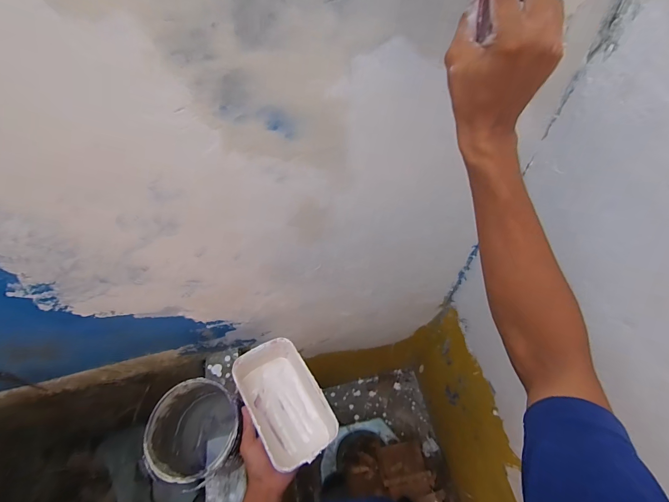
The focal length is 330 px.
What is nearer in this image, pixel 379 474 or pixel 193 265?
pixel 193 265

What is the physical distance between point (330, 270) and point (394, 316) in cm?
41.6

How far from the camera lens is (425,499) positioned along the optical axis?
1250 millimetres

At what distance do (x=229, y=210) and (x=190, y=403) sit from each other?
21.84 inches

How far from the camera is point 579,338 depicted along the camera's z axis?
0.30m

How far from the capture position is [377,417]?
58.16 inches

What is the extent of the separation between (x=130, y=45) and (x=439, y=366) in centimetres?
125.2

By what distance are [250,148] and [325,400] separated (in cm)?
39.3

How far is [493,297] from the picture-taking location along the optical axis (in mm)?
342

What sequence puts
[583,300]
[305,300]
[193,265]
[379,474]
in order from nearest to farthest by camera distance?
[583,300] < [193,265] < [305,300] < [379,474]

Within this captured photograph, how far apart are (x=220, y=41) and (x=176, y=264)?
381mm

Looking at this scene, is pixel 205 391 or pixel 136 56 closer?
pixel 136 56

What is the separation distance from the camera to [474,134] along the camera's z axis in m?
0.30

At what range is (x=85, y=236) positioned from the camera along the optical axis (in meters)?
0.48

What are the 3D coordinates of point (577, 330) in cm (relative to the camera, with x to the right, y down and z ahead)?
(22.3, 7.3, 29.9)

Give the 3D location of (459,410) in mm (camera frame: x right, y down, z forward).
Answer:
(426, 543, 1108)

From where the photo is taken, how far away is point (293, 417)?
55.7 cm

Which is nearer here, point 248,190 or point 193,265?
point 248,190

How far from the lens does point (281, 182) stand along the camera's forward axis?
46.2cm

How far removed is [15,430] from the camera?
1.04 metres

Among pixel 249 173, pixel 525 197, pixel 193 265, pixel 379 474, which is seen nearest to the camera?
pixel 525 197

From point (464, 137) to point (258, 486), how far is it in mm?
546

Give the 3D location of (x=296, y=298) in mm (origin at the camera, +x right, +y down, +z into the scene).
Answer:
(-90, 113, 768)
